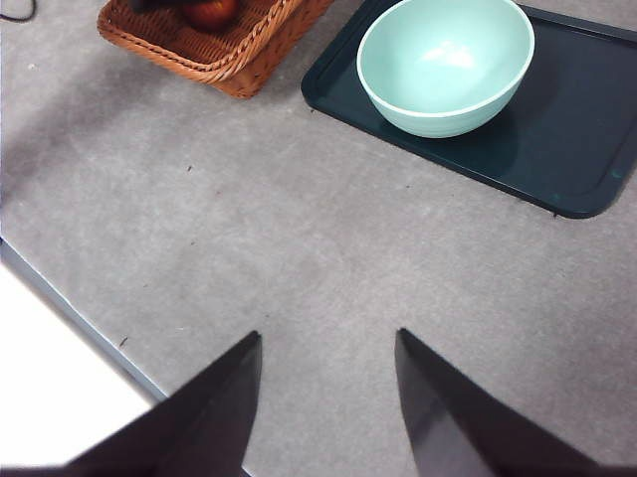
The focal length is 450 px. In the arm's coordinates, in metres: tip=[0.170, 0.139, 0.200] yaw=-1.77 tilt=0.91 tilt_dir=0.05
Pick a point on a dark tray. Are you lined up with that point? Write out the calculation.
Dark tray: pixel (558, 149)
Where the gripper would land if lowered vertically: (412, 422)
Gap right in the image ~ 0.119 m
Gap up in the image ~ 0.177 m
Image right, in the arm's axes = (cos(yaw), sin(yaw)) = (cos(-1.77), sin(-1.77)) = (-0.198, -0.980)
Image up, in the arm's axes = (-sin(yaw), cos(yaw)) = (0.980, -0.198)
Move = gap right * image right + gap up * image up = 0.119 * (-0.198, -0.980) + 0.177 * (0.980, -0.198) = (0.150, -0.152) m
Target = tip + move = (0.170, 0.139) + (0.150, -0.152) = (0.320, -0.013) m
Length of the move = sqrt(0.150**2 + (-0.152)**2) = 0.214 m
Lined up (within 0.02 m)? 0.214 >= 0.02, so no
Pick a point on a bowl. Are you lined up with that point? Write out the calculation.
Bowl: pixel (441, 64)
Where the gripper would land if lowered vertically: (412, 422)
Gap right in the image ~ 0.048 m
Gap up in the image ~ 0.271 m
Image right, in the arm's axes = (cos(yaw), sin(yaw)) = (cos(-1.77), sin(-1.77)) = (-0.198, -0.980)
Image up, in the arm's axes = (-sin(yaw), cos(yaw)) = (0.980, -0.198)
Move = gap right * image right + gap up * image up = 0.048 * (-0.198, -0.980) + 0.271 * (0.980, -0.198) = (0.256, -0.101) m
Target = tip + move = (0.170, 0.139) + (0.256, -0.101) = (0.426, 0.038) m
Length of the move = sqrt(0.256**2 + (-0.101)**2) = 0.275 m
Lined up (within 0.02 m)? 0.275 >= 0.02, so no
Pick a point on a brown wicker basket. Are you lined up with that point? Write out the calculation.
Brown wicker basket: pixel (235, 60)
Where the gripper would land if lowered vertically: (412, 422)
Gap right in the image ~ -0.109 m
Gap up in the image ~ 0.263 m
Image right, in the arm's axes = (cos(yaw), sin(yaw)) = (cos(-1.77), sin(-1.77)) = (-0.198, -0.980)
Image up, in the arm's axes = (-sin(yaw), cos(yaw)) = (0.980, -0.198)
Move = gap right * image right + gap up * image up = -0.109 * (-0.198, -0.980) + 0.263 * (0.980, -0.198) = (0.279, 0.055) m
Target = tip + move = (0.170, 0.139) + (0.279, 0.055) = (0.449, 0.194) m
Length of the move = sqrt(0.279**2 + 0.055**2) = 0.284 m
Lined up (within 0.02 m)? 0.284 >= 0.02, so no
